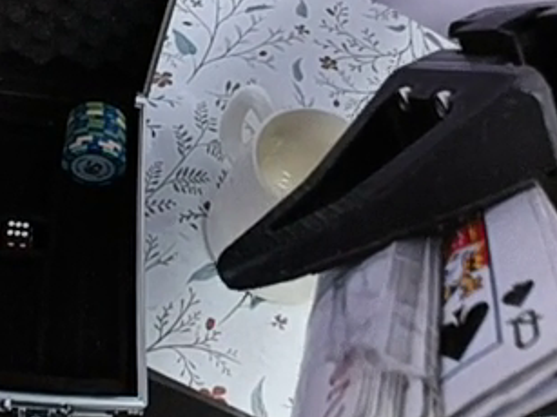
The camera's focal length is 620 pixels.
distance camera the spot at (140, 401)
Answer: It's 29.4 centimeters away.
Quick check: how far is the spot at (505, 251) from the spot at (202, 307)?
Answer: Straight line: 29.0 centimeters.
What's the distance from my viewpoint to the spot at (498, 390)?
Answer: Maybe 7.5 centimeters.
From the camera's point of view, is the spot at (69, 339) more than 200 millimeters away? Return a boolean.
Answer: true
